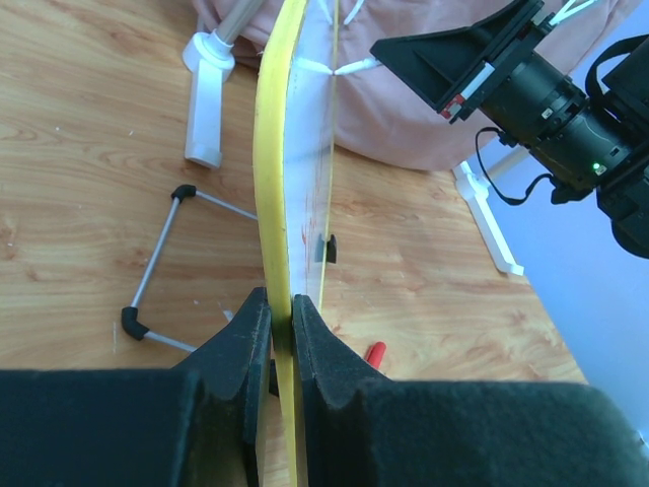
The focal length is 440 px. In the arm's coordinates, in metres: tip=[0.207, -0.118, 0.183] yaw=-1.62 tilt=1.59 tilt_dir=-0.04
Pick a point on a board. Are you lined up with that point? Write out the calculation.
Board: pixel (286, 246)
Spot straight below the gripper: (122, 439)
Error right in the picture ~ -0.021 m, ignoring height (the point only appears right of the landing spot because of the viewpoint)
Error up in the picture ~ -0.012 m, ignoring height (the point only appears above the landing spot because of the viewpoint)
Picture right, in the arm's axes = (cos(yaw), sin(yaw)) = (cos(-1.62), sin(-1.62)) = (-0.049, -0.999)
Picture up, in the arm's axes = (-sin(yaw), cos(yaw)) = (0.999, -0.049)
Move = error right * picture right + error up * picture up = -0.021 * (-0.049, -0.999) + (-0.012) * (0.999, -0.049) = (-0.011, 0.022) m
New position = tip + move = (0.207, -0.118) + (-0.011, 0.022) = (0.196, -0.096) m
Distance to move = sqrt((-0.011)**2 + 0.022**2) = 0.025 m
Lined up (within 0.02 m)? 0.025 >= 0.02, so no
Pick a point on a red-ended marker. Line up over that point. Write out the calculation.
Red-ended marker: pixel (378, 349)
Spot straight below the gripper: (122, 439)
Error right in the picture ~ 0.220 m
Error up in the picture ~ 0.125 m
Picture right, in the arm's axes = (cos(yaw), sin(yaw)) = (cos(-1.62), sin(-1.62)) = (-0.049, -0.999)
Picture up, in the arm's axes = (-sin(yaw), cos(yaw)) = (0.999, -0.049)
Move = error right * picture right + error up * picture up = 0.220 * (-0.049, -0.999) + 0.125 * (0.999, -0.049) = (0.114, -0.226) m
New position = tip + move = (0.207, -0.118) + (0.114, -0.226) = (0.321, -0.344) m
Distance to move = sqrt(0.114**2 + (-0.226)**2) = 0.253 m
Lined up before the move (within 0.02 m)? 0.253 >= 0.02, so no
